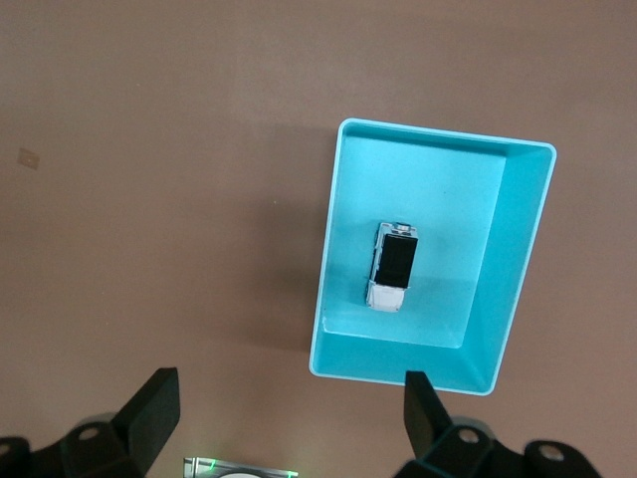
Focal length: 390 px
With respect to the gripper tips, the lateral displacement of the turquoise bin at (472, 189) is 9 in to the right.
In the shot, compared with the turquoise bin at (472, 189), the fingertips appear lower.
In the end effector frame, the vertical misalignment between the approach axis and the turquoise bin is 3 in up.
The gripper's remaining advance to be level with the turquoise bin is 15 in.
